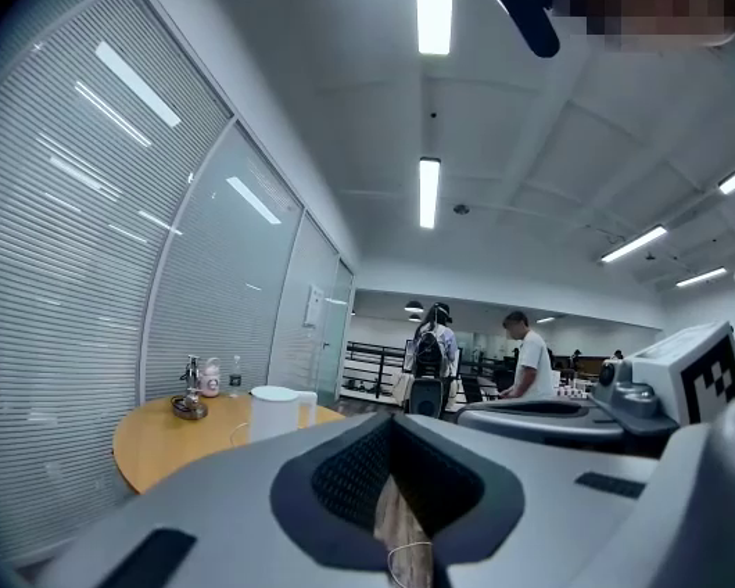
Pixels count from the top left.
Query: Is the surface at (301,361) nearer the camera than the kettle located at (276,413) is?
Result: No.
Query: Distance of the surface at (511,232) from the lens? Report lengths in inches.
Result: 139.7in.
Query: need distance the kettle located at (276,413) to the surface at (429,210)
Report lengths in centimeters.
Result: 259.0cm.
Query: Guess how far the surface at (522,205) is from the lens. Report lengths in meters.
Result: 2.830m.
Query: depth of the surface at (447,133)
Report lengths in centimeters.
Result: 212.3cm.
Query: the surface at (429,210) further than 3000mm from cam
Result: No.
